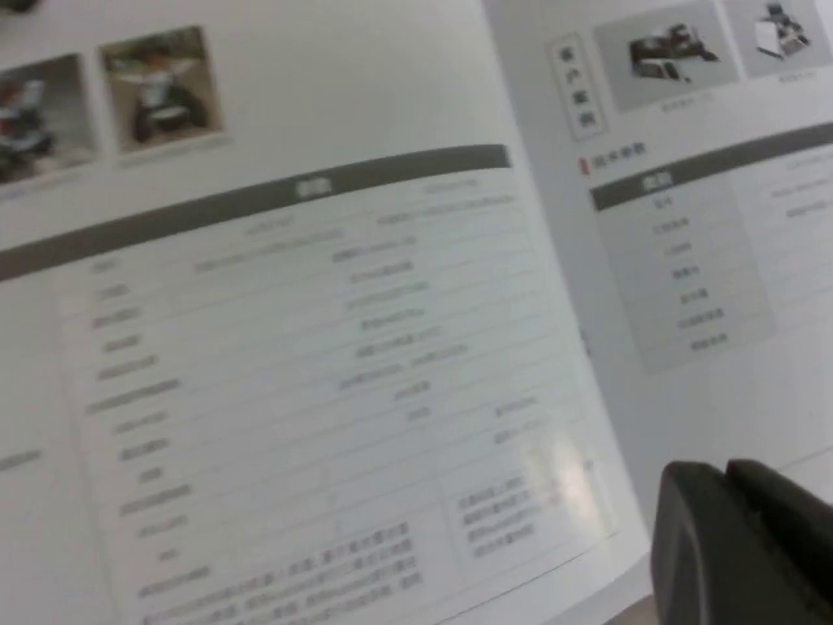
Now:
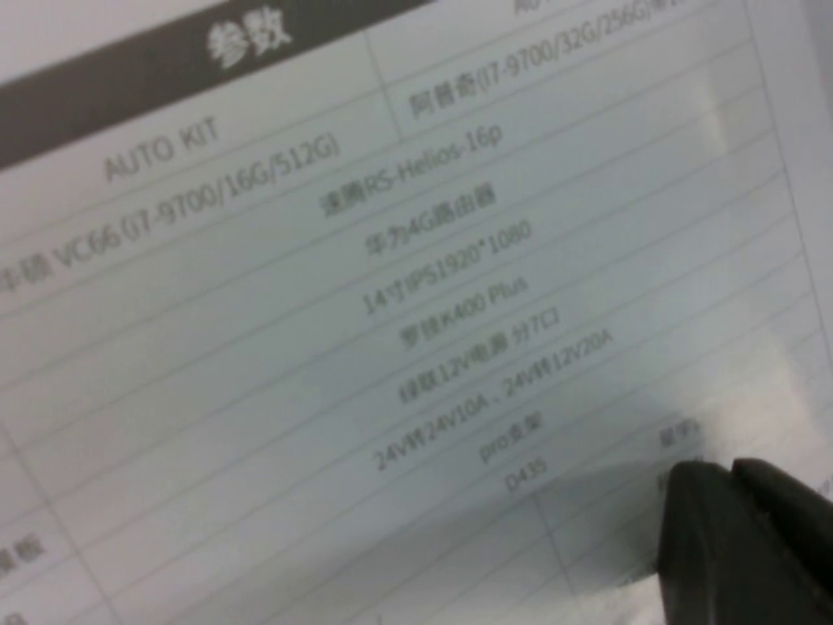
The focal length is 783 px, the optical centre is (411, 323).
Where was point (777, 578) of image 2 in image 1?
on the gripper
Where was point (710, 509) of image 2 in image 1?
on the gripper
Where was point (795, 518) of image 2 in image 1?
on the gripper
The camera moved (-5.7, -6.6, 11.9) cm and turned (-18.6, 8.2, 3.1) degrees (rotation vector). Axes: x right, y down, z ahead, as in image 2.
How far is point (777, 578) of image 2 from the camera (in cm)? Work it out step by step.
In image 1: it moves with the camera, so can't triangulate
Depth ≈ 7.9 cm
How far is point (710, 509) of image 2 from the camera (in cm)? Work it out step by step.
In image 1: it moves with the camera, so can't triangulate
Depth ≈ 9.5 cm
